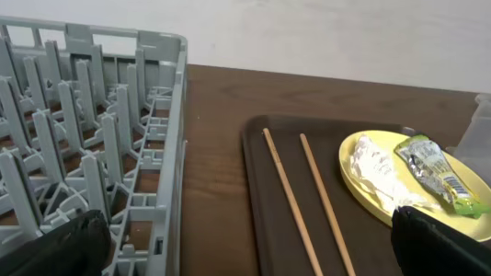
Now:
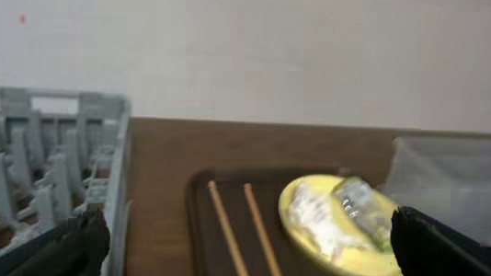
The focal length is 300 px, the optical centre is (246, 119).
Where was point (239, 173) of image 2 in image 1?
[295, 122]
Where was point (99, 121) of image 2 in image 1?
[156, 62]
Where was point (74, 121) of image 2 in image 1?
[133, 60]
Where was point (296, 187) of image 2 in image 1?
[356, 140]
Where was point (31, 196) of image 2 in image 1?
[95, 128]
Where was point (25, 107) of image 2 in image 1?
[88, 44]
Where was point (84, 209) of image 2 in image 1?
[143, 143]
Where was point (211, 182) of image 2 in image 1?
[266, 129]
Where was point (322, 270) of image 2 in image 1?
[384, 224]
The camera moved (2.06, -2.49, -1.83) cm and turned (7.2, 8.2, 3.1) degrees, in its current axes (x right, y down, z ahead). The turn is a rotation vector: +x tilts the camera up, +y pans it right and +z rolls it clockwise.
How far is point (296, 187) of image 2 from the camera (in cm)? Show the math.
Same point in image 1: (356, 140)
Lens distortion: small
Without the rotation = (356, 140) rotated by (-7.2, -8.2, -3.1) degrees = (313, 172)
Shift in x = 313 - 296 = 17 px
Pixels from centre = 313 - 246 = 67 px
Depth = (focal length * move right - pixels from centre * move ahead) / shift = (300 * 2.06 - 67 * (-1.83)) / 17 = (618 - (-122.61)) / 17 = 740.61 / 17 = 43.6 cm
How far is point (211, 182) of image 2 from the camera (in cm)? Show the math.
Same point in image 1: (266, 129)
Lens distortion: small
Without the rotation = (266, 129) rotated by (-7.2, -8.2, -3.1) degrees = (224, 167)
Shift in y = 167 - 182 = -15 px
Pixels from centre = 167 - 119 = 48 px
Depth = (focal length * move down - pixels from centre * move ahead) / shift = (300 * (-2.49) - 48 * (-1.83)) / (-15) = (-747 - (-87.84)) / (-15) = -659.16 / (-15) = 43.9 cm
